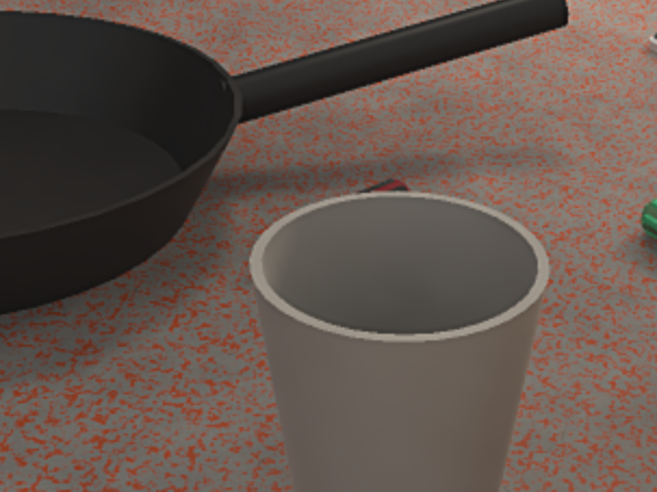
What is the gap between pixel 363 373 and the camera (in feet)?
0.991

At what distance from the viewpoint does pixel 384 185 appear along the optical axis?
0.551 m

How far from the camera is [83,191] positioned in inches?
22.63

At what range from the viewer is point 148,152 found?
610mm

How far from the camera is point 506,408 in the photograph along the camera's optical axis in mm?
324

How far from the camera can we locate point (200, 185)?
0.528 meters

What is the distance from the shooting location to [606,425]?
425mm

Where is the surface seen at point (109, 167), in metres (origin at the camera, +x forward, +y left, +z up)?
(0.595, 0.098, 0.035)

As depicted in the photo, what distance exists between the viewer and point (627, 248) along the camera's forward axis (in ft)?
1.756

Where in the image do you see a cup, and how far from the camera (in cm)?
(397, 402), 30.6 cm
